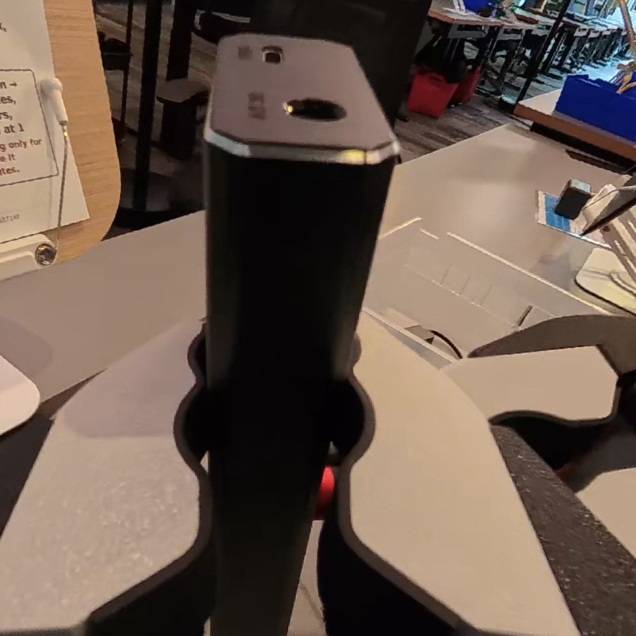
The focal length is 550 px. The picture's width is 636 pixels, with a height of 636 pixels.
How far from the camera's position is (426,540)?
0.072m

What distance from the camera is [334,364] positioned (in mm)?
88

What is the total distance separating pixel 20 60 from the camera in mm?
281

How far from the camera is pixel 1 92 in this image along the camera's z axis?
27.4 cm

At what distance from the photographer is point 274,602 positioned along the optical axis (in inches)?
4.90

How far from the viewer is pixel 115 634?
2.35 inches

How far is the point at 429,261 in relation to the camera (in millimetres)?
594

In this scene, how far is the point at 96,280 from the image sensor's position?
0.518 m
